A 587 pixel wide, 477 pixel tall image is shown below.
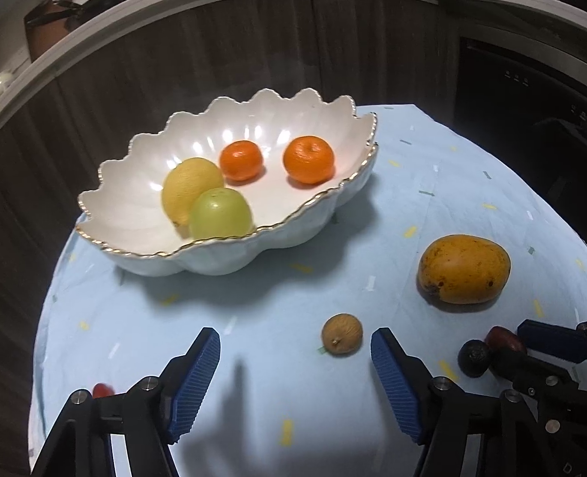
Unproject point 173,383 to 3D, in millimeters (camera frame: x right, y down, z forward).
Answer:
(-39, 46, 69)

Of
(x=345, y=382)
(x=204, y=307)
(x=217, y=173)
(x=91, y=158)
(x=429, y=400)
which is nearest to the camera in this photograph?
(x=429, y=400)

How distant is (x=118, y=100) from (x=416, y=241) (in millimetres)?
629

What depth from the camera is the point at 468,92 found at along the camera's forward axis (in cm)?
51.9

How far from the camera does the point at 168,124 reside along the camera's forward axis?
0.298 meters

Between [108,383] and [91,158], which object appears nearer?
[108,383]

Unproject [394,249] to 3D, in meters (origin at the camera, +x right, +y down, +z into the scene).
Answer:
(0.075, 0.007, 0.186)

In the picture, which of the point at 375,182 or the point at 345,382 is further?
the point at 375,182

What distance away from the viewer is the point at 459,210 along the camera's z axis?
0.672ft

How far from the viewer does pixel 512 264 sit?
15.5 centimetres

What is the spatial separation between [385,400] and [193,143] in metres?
0.337

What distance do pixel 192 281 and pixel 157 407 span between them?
13.4 centimetres

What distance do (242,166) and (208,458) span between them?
0.784 ft

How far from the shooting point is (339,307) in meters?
0.159

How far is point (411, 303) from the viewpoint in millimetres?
152

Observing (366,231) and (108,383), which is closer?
(108,383)

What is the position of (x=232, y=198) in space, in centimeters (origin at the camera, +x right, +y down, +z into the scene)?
(-4.2, -2.8, 17.8)

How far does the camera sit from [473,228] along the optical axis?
0.188 m

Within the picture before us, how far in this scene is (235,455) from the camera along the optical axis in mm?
100

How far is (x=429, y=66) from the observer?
54.5cm

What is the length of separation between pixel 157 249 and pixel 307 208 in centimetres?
14.2

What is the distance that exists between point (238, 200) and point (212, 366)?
0.114m

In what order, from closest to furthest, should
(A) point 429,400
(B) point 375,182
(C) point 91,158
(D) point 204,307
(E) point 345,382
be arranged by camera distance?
(A) point 429,400 → (E) point 345,382 → (D) point 204,307 → (B) point 375,182 → (C) point 91,158
